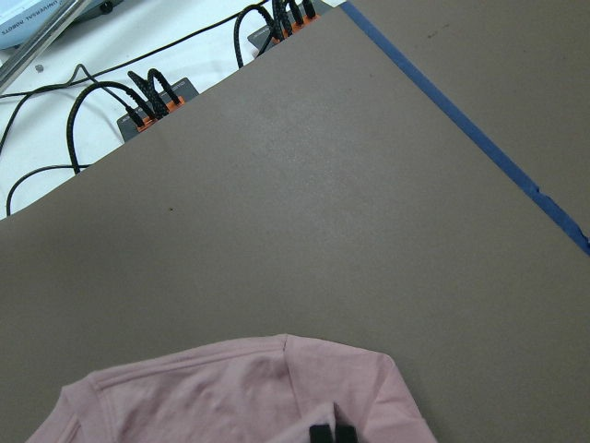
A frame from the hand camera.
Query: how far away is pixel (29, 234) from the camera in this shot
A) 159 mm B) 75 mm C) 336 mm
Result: C) 336 mm
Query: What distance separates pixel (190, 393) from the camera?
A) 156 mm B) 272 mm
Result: B) 272 mm
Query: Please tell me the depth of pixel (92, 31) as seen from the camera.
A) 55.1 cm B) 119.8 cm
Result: A) 55.1 cm
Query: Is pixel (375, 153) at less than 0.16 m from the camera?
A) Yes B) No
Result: B) No
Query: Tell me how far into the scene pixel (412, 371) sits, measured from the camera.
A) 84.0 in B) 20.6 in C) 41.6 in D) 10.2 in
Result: D) 10.2 in
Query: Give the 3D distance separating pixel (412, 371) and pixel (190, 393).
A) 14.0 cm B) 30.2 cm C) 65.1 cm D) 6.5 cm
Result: A) 14.0 cm
